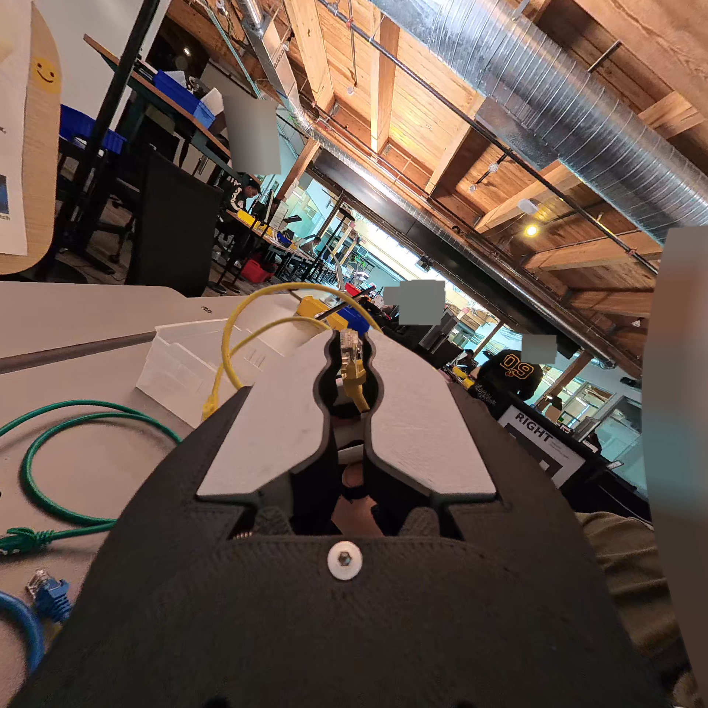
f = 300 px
**Question:** Camera-to-point [161, 201] range?
[a] 0.85 meters
[b] 0.44 meters
[c] 0.22 meters
**Answer:** [a]

**Question:** What depth does the camera see point [676, 78] at?
[a] 0.46 meters
[b] 0.87 meters
[c] 3.04 meters
[d] 1.62 meters
**Answer:** [d]

**Question:** Range to point [31, 396]?
[a] 0.33 meters
[b] 0.05 meters
[c] 0.17 meters
[d] 0.09 meters
**Answer:** [a]

**Question:** Give me the depth of point [61, 210].
[a] 0.75 meters
[b] 2.13 meters
[c] 1.06 meters
[d] 1.50 meters
**Answer:** [d]

**Question:** Distance from point [173, 77] to point [61, 210]?
[a] 1.66 meters
[b] 0.67 meters
[c] 1.06 meters
**Answer:** [c]

**Question:** Identify the one closer to the camera: point [702, 136] or point [173, 77].
[a] point [702, 136]
[b] point [173, 77]
**Answer:** [b]

